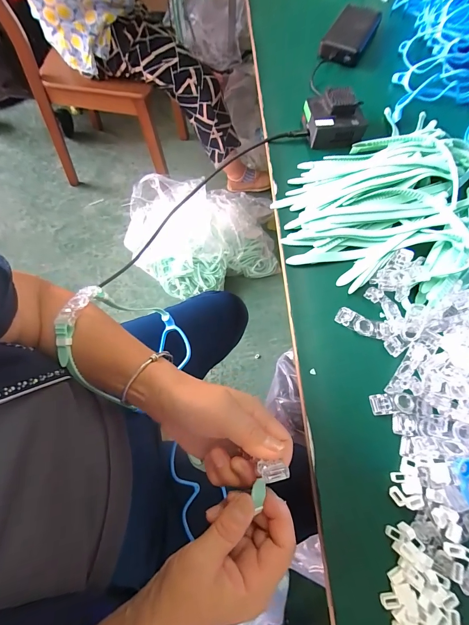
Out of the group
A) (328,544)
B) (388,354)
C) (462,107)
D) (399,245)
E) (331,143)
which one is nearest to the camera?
(328,544)

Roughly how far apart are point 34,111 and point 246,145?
3.788 feet

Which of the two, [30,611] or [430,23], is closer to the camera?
[30,611]

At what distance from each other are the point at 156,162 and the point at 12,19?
0.531 metres

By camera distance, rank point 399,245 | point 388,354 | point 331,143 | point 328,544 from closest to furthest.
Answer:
point 328,544 → point 388,354 → point 399,245 → point 331,143

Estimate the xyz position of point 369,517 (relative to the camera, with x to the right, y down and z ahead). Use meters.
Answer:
(0.122, 0.185, 0.269)

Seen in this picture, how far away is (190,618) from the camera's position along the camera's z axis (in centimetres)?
20.1

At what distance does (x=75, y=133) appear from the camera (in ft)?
5.127

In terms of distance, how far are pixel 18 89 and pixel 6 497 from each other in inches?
69.16

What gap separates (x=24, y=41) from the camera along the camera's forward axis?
0.925m

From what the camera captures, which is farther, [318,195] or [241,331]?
[241,331]

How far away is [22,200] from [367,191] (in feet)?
4.955

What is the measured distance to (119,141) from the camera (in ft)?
4.890

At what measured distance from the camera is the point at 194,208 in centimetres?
109.4

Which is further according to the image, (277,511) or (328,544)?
(328,544)

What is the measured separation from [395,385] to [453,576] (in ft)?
0.514

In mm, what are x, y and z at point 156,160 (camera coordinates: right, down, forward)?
(-307, -601, 1182)

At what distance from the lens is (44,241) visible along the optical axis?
50.94 inches

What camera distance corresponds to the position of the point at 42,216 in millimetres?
1303

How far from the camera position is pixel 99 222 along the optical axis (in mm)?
1323

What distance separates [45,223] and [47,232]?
0.134ft

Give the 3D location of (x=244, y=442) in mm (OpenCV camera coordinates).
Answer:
(7, 97, 222)

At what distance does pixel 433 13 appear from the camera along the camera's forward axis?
0.533 m
